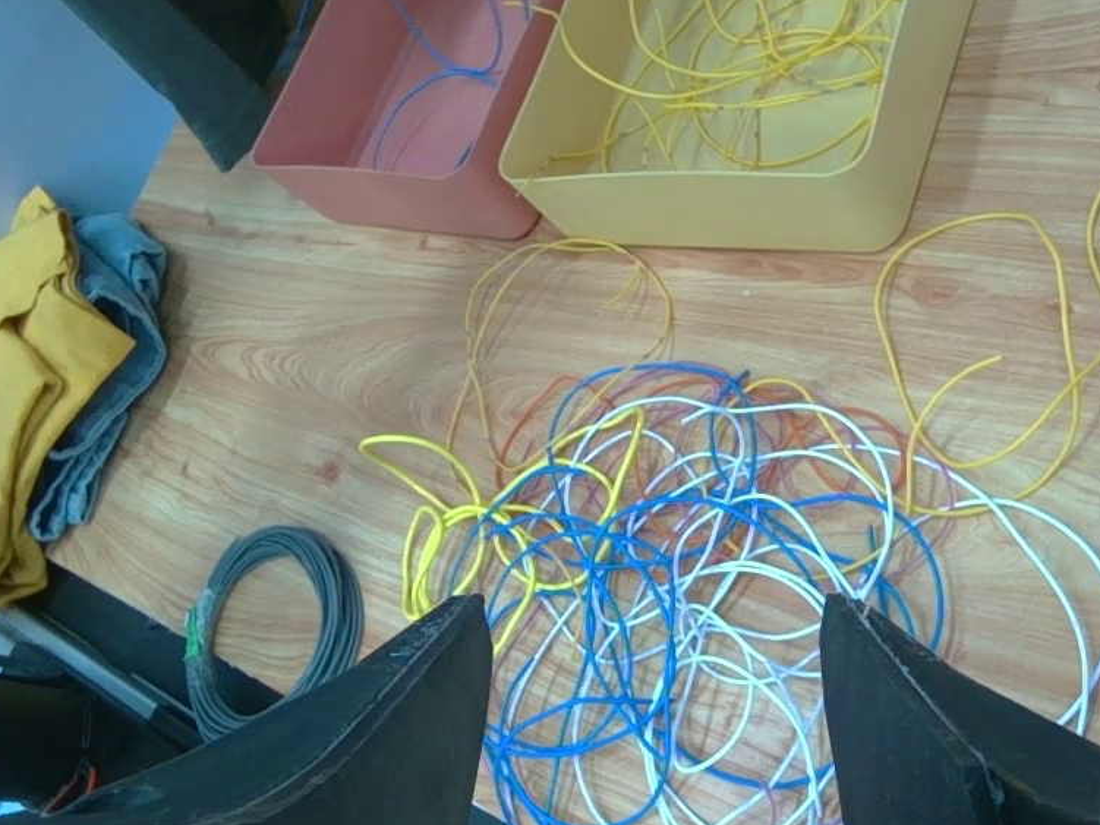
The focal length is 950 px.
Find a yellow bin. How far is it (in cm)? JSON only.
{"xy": [636, 180], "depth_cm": 39.5}
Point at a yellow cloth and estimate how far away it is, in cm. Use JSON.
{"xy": [30, 353], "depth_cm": 58.8}
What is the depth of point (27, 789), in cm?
49.2
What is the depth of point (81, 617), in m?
0.614
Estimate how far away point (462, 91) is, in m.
0.566
